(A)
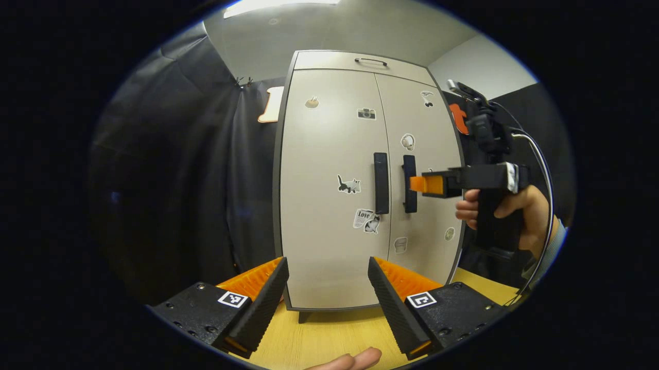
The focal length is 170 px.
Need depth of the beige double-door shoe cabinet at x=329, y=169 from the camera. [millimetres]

Around 350 mm

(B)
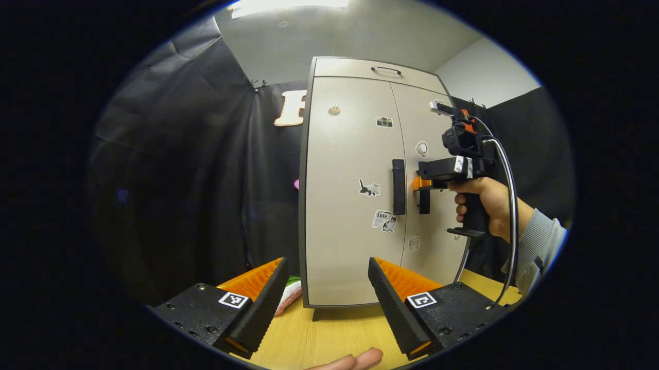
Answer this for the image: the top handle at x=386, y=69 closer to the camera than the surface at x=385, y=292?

No

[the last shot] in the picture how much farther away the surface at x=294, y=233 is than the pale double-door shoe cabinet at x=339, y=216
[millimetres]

Around 420 mm

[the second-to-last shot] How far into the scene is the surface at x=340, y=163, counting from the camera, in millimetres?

Around 353 mm

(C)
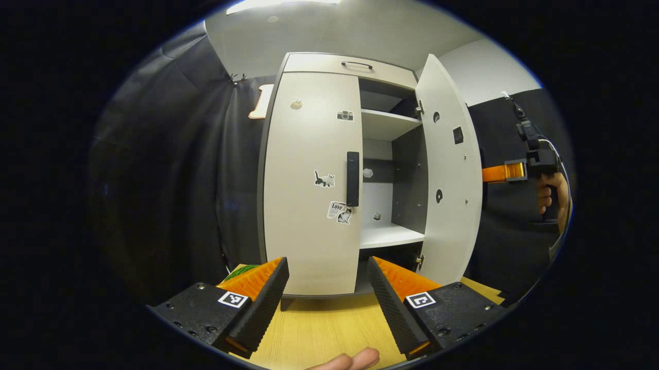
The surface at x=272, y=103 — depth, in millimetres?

Around 379 mm

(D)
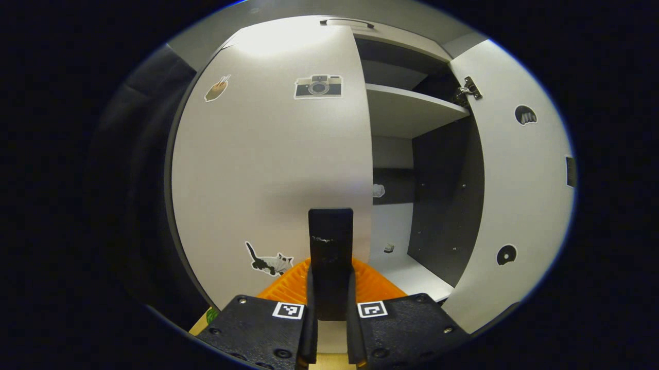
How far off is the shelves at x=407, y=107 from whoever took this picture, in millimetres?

Around 243 mm

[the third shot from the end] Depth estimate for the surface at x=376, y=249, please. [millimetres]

Around 374 mm

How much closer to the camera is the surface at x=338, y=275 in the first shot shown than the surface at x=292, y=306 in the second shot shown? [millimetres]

75 mm

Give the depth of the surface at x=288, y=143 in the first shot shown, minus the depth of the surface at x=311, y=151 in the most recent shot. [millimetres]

201 mm

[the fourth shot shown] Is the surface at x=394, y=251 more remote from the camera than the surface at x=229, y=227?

Yes

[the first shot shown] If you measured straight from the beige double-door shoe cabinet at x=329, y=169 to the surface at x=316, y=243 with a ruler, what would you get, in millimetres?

Around 187 mm

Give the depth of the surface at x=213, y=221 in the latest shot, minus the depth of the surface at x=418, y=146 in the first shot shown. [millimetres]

-226 mm

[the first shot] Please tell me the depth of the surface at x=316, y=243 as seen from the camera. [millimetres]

Around 343 mm

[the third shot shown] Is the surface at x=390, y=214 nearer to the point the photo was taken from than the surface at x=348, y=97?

No

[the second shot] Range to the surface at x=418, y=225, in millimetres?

Around 378 mm

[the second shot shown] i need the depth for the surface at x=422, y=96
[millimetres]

Around 401 mm

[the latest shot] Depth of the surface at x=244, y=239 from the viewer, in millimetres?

Around 145 mm

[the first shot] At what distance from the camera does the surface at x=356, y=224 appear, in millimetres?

Around 352 mm

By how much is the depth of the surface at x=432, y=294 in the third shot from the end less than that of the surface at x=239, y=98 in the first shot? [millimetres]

683 mm

